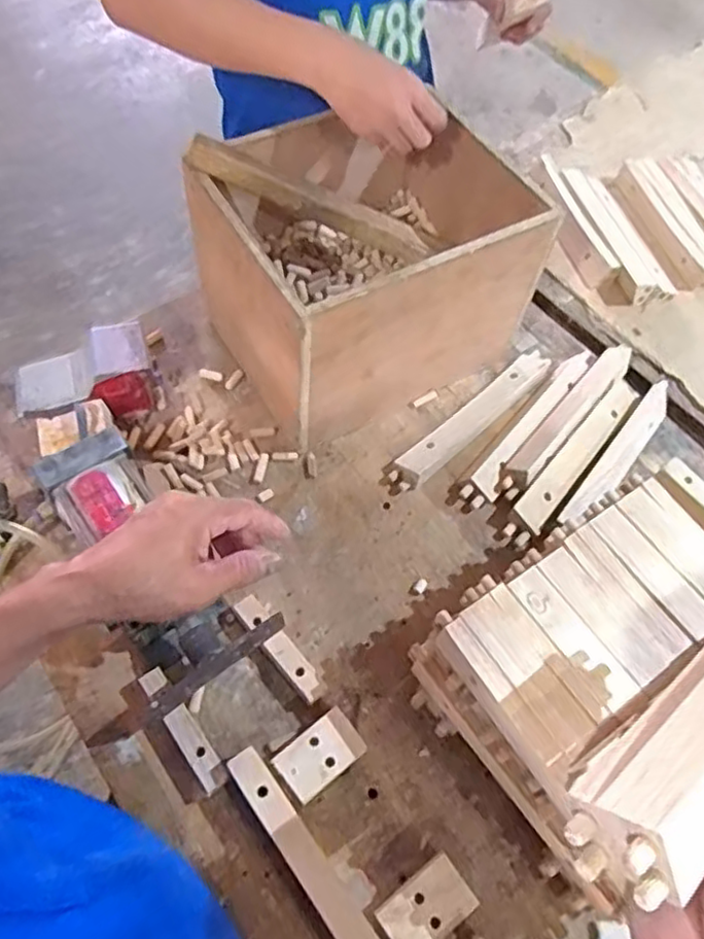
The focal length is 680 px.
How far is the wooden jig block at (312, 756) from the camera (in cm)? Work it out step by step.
Opposite edges: (285, 784), (354, 727)
True size ≈ 8.4 cm
Apparent size = √((354 - 285)² + (784 - 727)²) = 89 px
Distance from the camera = focal length · true size / apparent size = 680 · 8.4 / 89 = 64.2 cm
